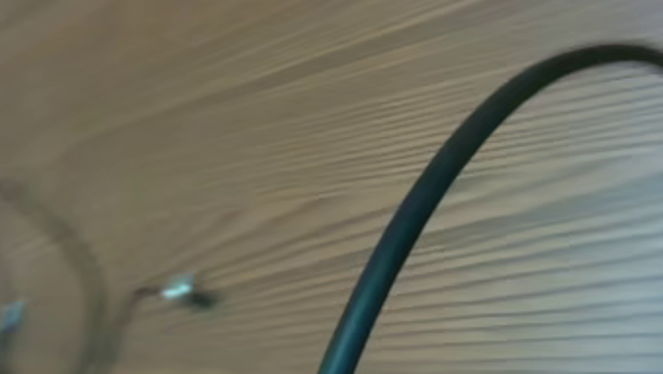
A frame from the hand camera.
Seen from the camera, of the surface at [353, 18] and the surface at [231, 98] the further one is the surface at [231, 98].
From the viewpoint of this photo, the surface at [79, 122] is 61 cm away.
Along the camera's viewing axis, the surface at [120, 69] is 58 cm out.
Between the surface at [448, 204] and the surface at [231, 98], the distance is 20 cm.
